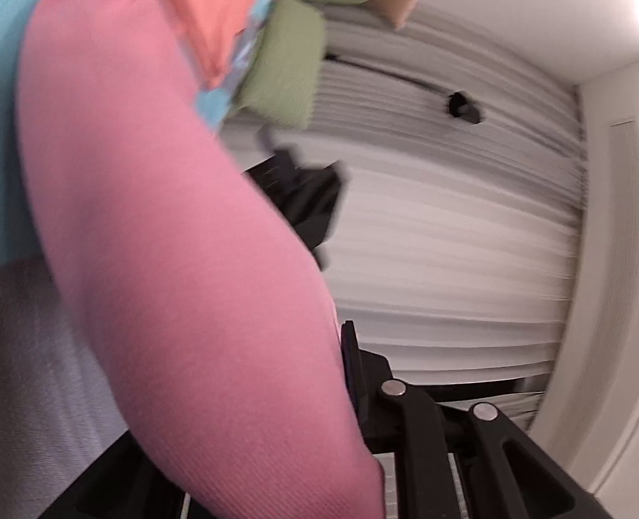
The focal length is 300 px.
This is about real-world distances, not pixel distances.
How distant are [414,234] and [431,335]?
50.8 centimetres

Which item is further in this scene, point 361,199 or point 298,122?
point 361,199

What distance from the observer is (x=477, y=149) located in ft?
4.012

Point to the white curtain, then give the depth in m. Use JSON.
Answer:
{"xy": [451, 256], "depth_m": 1.319}

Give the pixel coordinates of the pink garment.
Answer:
(174, 279)

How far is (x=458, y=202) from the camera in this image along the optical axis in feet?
4.197

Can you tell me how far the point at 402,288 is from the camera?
1326 mm

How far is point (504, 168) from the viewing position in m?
1.247

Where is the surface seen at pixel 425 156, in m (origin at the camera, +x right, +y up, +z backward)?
(0.468, 0.456, -1.226)

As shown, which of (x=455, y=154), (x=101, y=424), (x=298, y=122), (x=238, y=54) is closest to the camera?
(x=101, y=424)

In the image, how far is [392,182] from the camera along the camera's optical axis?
1.241m

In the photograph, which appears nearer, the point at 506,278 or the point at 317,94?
the point at 317,94

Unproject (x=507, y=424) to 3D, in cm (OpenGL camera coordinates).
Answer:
(5.2, -4.6, -6.2)

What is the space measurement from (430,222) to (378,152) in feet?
1.276

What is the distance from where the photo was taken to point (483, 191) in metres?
1.280

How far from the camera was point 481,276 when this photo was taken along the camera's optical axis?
134.5 centimetres

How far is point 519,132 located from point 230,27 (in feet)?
5.131

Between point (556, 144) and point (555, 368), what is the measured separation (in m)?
1.395

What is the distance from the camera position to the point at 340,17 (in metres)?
1.085
